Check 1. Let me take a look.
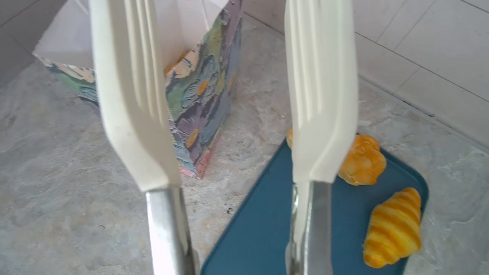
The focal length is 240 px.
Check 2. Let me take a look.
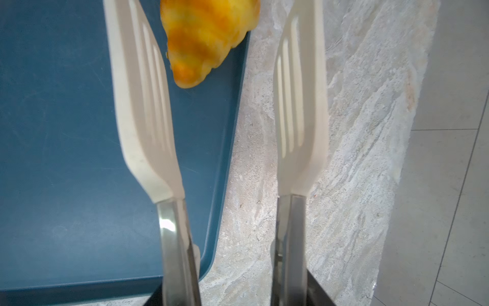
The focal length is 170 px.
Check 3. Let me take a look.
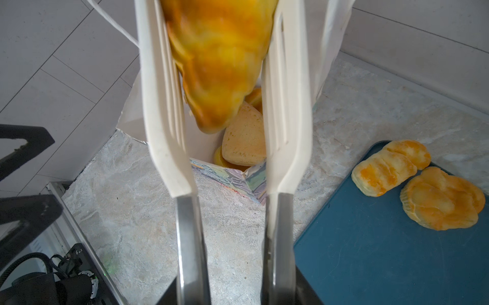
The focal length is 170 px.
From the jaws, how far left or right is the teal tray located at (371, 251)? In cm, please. Right 23.6 cm
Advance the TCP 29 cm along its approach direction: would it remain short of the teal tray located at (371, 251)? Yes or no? No
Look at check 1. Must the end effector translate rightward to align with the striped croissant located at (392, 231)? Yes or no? Yes
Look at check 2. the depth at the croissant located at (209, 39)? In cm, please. Roughly 12.8 cm
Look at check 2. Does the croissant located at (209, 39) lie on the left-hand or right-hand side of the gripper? Left
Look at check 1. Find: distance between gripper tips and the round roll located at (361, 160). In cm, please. Roughly 37.5 cm
